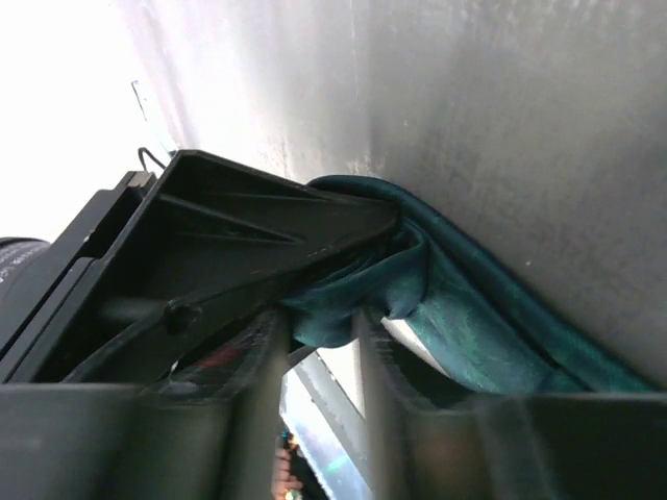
> What is the distance between the camera and the point at (488, 195)? I need it in inches.
4.2in
> depth of the point at (425, 135)
I need it in inches.
4.7in
> The point at (479, 45) is how far from the camera? I need it in inches.
3.6in
> What's the distance to the point at (526, 175) from the camera position? I need it in inches.
3.7in
> I'm trying to figure out if the point at (60, 198) or the point at (294, 313) is closer to the camera. Which?
the point at (294, 313)
